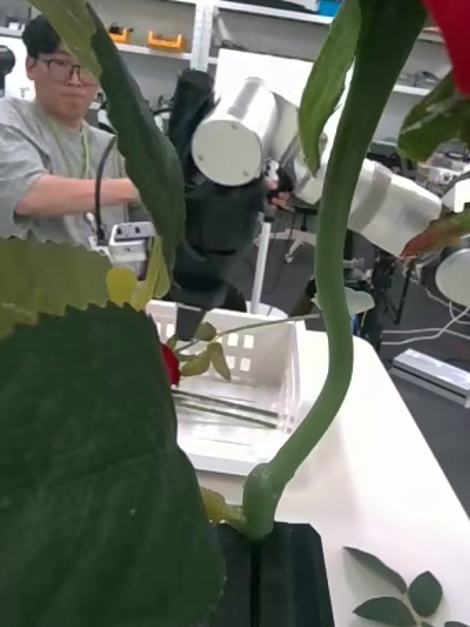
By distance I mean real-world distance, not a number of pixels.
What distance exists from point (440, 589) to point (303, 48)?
5173 millimetres

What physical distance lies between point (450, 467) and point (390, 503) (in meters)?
1.503

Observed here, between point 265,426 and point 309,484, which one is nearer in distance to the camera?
point 309,484

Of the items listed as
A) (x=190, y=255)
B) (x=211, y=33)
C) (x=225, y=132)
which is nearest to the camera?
(x=225, y=132)

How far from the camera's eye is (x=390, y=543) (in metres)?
0.611

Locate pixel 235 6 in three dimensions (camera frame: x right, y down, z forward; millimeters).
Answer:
(-4, -2900, 4857)

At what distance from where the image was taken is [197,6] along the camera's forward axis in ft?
15.994

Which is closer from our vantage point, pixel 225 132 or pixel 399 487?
pixel 225 132

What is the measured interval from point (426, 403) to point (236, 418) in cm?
183.8

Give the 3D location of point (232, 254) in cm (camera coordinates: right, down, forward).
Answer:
(-0.3, -6.3, 56.6)

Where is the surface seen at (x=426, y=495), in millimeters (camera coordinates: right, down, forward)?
(243, 230, 692)

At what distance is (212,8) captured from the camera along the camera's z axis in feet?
16.157

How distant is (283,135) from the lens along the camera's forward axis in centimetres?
49.8

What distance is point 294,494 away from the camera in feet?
2.188

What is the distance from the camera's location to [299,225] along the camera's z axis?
4.478 m

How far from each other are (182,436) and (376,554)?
27.6 centimetres

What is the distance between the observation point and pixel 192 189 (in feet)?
1.670

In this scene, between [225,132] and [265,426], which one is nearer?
[225,132]

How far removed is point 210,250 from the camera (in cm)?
55.5

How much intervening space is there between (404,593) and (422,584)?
0.078 feet

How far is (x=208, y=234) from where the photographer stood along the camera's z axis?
21.20 inches

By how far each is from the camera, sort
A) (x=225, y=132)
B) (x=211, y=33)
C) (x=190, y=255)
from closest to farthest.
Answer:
(x=225, y=132) < (x=190, y=255) < (x=211, y=33)

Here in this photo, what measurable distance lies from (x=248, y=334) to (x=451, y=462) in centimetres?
149.8
